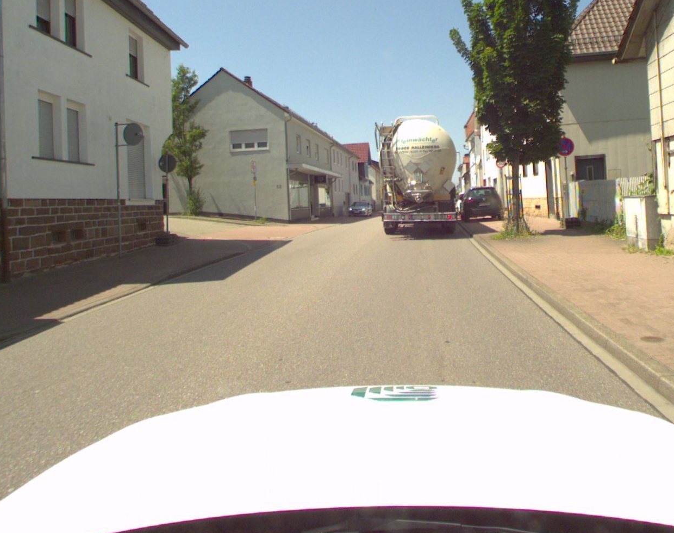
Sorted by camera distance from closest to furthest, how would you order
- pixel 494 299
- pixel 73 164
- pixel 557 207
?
pixel 494 299
pixel 73 164
pixel 557 207

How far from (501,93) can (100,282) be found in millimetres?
10221

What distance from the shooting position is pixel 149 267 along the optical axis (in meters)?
12.6

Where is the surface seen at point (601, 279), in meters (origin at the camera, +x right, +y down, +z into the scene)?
(3.86, 0.19, 7.39)

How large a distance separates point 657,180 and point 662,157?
1.68 ft

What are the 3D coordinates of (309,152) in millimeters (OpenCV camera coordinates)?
(-1908, -8404, 38681)

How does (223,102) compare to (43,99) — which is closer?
(43,99)

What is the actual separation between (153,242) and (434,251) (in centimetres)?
957

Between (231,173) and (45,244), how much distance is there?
2125 cm

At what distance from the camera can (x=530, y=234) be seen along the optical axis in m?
14.0

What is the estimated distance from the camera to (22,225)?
11289 millimetres

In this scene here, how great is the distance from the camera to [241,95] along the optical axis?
3197 cm

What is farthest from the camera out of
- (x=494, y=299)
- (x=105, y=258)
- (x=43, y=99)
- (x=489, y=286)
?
(x=105, y=258)

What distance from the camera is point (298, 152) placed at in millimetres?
35580

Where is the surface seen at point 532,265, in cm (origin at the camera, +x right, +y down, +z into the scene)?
(350, -3, 912)

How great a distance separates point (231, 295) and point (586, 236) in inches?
350

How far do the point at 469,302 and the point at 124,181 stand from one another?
39.3 feet

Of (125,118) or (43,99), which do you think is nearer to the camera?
(43,99)

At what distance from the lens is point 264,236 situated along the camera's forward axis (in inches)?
861

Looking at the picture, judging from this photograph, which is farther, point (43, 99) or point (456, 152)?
point (456, 152)

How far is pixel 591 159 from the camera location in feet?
64.1

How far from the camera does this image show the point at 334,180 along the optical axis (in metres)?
48.2

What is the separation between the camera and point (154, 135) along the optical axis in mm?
17501
